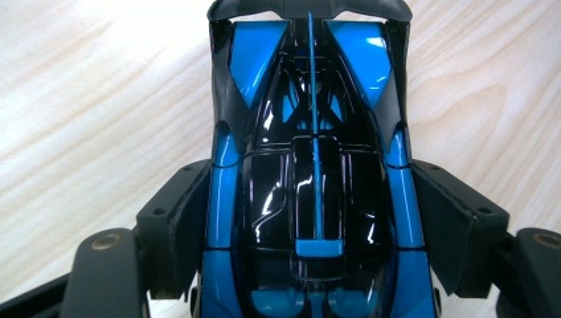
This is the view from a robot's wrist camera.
Input: Please verify whether the lens is less than 5 cm from the point at (x=446, y=172).
Output: no
Input: Quick one: depth of the point at (x=200, y=84), in cm?
Output: 14.1 cm
Input: The point at (x=471, y=281) vs the point at (x=13, y=53): is the first one nearer the camera?
Output: yes
Input: what's the real distance the point at (x=13, y=53) to the point at (x=237, y=256)
Answer in cm.
Output: 16.4 cm
Input: Could you estimate how far the point at (x=237, y=256) is from the camera, in cm?
Output: 8.0 cm
Input: What's the depth to the point at (x=240, y=131), in cm?
Output: 8.8 cm
